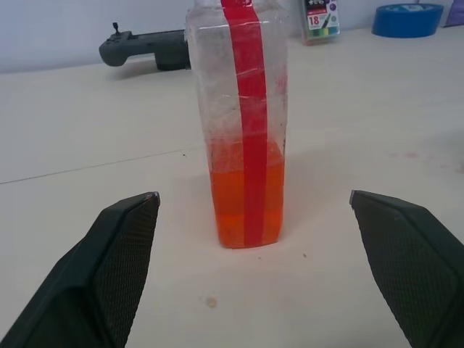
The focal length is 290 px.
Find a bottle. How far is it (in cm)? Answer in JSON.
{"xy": [235, 36], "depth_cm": 12.6}
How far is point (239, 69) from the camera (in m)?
0.133
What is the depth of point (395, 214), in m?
0.077
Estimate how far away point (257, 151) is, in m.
0.152
